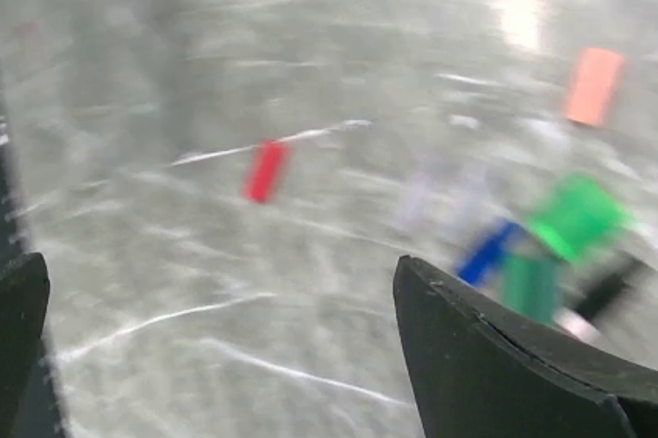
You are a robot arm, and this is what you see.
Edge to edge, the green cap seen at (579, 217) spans 0.03 m.
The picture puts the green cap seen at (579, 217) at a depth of 0.25 m.
